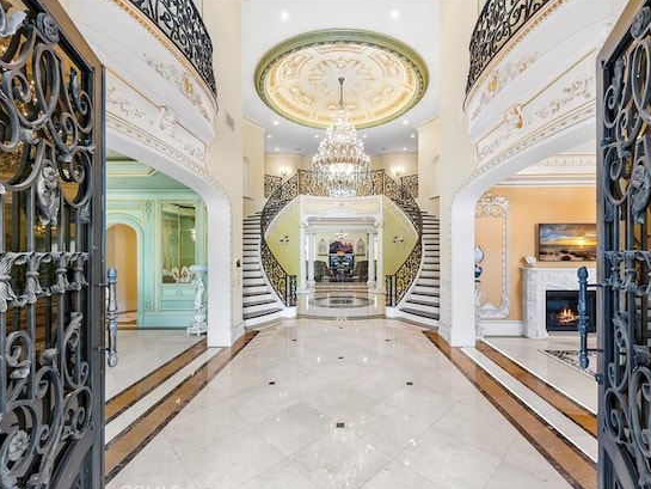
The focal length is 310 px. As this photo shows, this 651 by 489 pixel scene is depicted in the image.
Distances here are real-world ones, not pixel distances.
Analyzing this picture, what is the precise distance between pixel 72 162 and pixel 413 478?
2.91 m

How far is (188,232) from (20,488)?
22.4 ft

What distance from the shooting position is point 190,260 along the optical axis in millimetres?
7422

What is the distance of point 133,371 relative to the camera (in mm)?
4487

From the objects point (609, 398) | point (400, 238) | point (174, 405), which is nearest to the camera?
point (609, 398)

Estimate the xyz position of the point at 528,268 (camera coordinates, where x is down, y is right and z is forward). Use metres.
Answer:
(0.50, 4.23, 6.19)

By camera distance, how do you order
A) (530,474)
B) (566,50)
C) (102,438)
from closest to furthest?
(102,438) → (530,474) → (566,50)

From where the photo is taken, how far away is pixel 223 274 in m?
5.68

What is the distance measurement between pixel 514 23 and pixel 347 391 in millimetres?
4626

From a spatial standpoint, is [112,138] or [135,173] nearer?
[112,138]

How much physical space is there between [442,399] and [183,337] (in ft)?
16.5

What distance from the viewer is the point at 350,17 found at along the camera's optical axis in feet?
21.7

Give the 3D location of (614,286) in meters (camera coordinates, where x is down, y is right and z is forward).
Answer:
(0.18, 1.28, 1.30)

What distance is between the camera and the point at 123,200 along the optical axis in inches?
283

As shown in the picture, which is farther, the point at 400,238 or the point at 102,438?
the point at 400,238

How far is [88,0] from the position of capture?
8.30 ft

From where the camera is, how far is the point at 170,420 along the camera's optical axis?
3.14 meters

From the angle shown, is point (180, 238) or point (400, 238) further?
point (400, 238)

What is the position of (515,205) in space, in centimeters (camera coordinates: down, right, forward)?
(-84, 406, 637)

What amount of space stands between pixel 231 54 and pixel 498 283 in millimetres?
7097

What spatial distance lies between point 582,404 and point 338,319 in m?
5.18

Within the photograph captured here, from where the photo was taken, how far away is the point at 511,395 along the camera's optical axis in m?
3.54

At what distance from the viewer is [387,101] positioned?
405 inches
